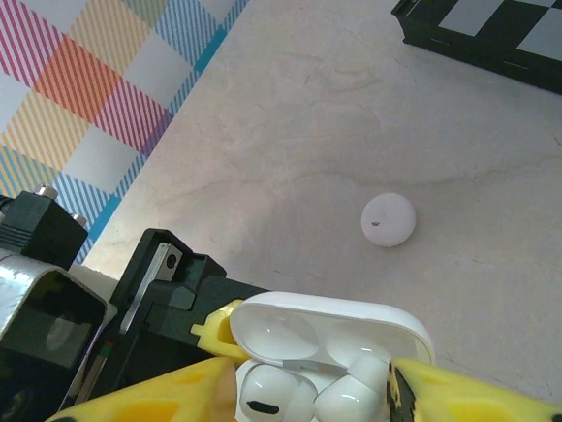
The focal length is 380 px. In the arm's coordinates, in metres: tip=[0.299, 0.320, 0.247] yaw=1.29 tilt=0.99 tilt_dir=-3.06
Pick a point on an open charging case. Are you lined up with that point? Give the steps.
Open charging case: pixel (291, 335)
Going straight down, the gripper lands at: (333, 381)
Error right in the image ≈ -0.010 m
Error up in the image ≈ 0.012 m
Image right, in the arm's axes = (cos(yaw), sin(yaw)) = (cos(1.29), sin(1.29)) = (0.277, 0.961)
Image up, in the arm's axes = (-sin(yaw), cos(yaw)) = (-0.961, 0.277)
Move = error right * image right + error up * image up = -0.010 * (0.277, 0.961) + 0.012 * (-0.961, 0.277) = (-0.014, -0.006) m
Target = tip + move = (0.299, 0.320) + (-0.014, -0.006) = (0.285, 0.314) m
Distance to move = sqrt((-0.014)^2 + (-0.006)^2) = 0.015 m
Lined up (within 0.02 m)? 0.015 < 0.02, so yes
